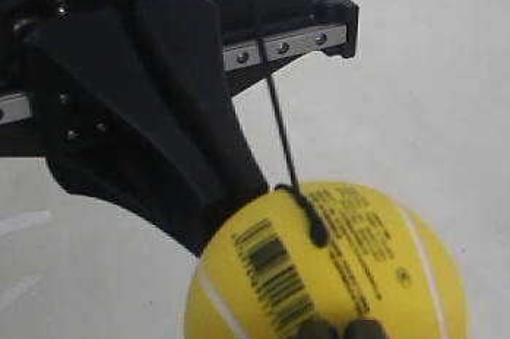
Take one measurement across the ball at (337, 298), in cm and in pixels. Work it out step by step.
Actual size ≈ 5.0 cm
Endpoints: (185, 314), (462, 285)
Size in pixels = √((462 − 185)² + (314 − 285)²) = 279 px
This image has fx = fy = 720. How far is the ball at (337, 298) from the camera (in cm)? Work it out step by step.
Distance = focal length × actual size / size in pixels = 720 × 5.0 / 279 = 12.9 cm
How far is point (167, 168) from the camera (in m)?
0.171
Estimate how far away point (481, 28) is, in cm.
78.2
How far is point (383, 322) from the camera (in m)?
0.119
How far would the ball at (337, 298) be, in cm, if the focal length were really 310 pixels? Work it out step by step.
Distance = focal length × actual size / size in pixels = 310 × 5.0 / 279 = 5.6 cm
